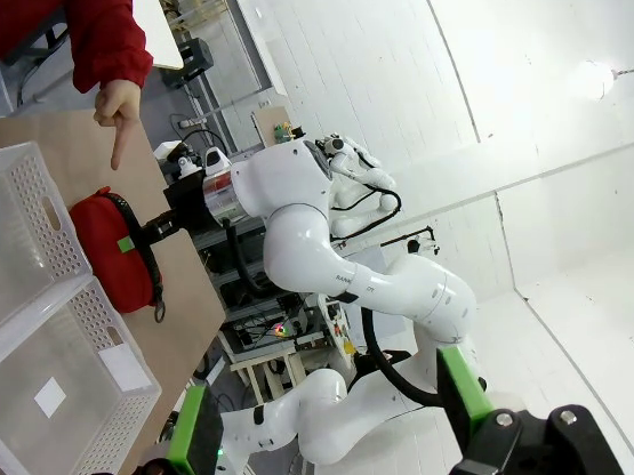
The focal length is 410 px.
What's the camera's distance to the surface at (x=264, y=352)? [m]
2.768 metres
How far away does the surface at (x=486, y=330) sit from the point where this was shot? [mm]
3758 millimetres
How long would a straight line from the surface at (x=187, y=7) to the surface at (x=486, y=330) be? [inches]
169.6 inches
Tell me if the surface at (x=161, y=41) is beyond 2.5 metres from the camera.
No
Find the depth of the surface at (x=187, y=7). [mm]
3515 millimetres
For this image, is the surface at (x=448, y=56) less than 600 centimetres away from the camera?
Yes
